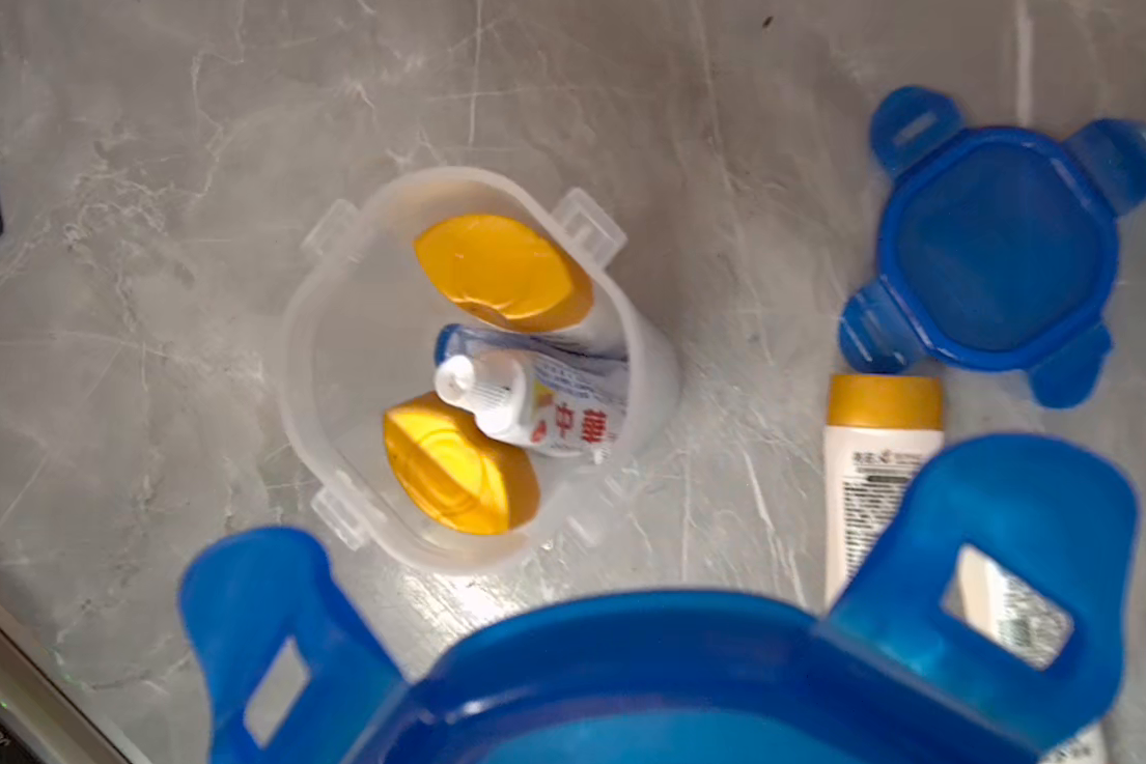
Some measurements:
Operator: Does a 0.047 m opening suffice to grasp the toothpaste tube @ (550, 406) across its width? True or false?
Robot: True
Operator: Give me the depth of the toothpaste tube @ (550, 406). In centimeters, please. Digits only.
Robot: 17.8
